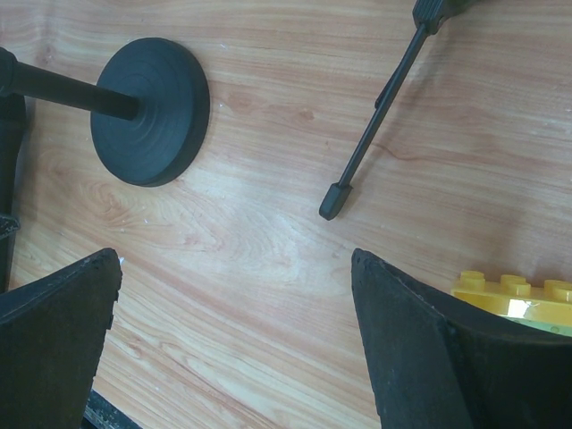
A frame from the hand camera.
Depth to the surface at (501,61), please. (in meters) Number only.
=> 0.192
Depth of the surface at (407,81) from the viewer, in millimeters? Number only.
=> 210
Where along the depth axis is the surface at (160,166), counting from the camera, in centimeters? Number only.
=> 26.3
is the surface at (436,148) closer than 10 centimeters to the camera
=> no
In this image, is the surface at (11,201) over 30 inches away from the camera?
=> no
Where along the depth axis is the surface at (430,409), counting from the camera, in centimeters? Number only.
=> 8.6
